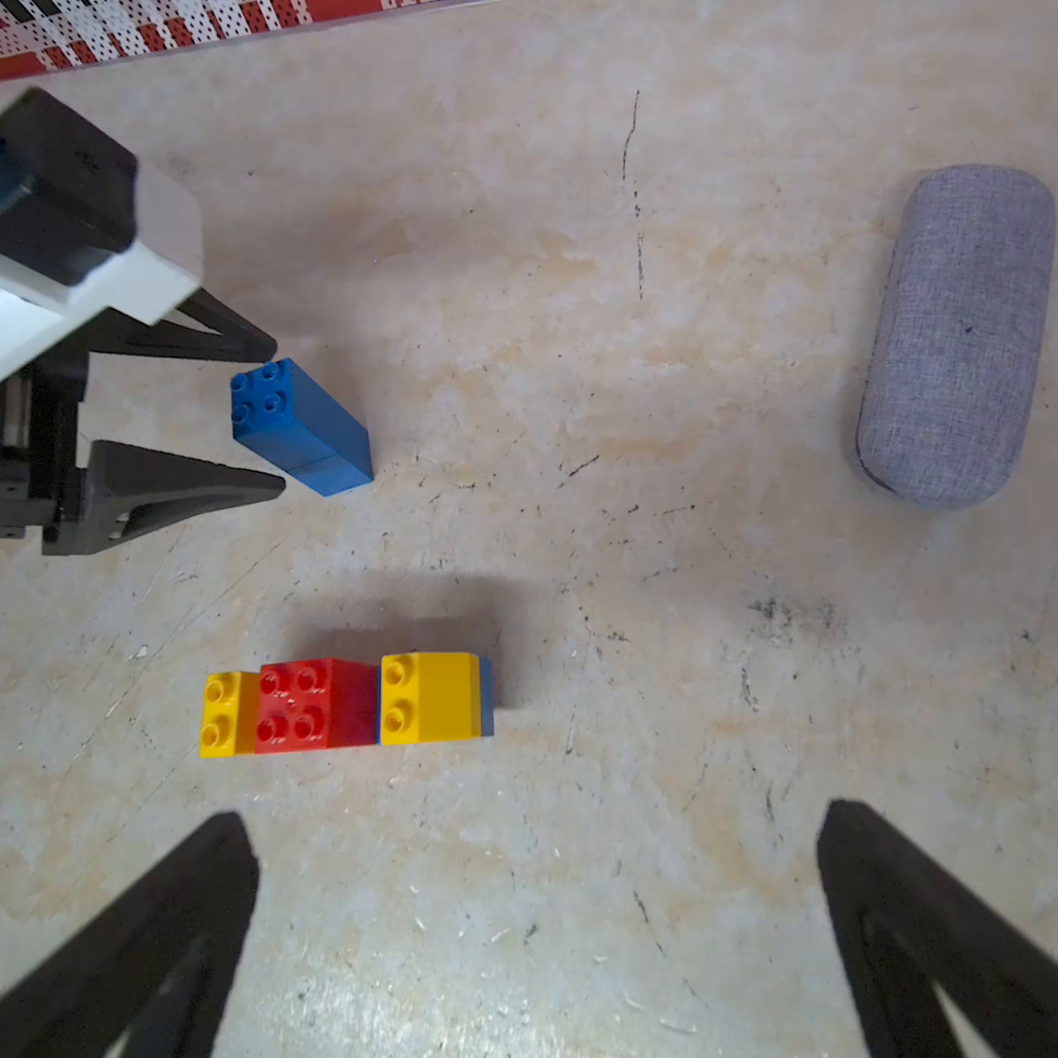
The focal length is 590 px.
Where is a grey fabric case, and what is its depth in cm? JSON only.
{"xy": [955, 332], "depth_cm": 25.7}
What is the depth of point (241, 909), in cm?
9.4
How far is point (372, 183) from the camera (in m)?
0.42
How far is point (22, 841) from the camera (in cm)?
32.6
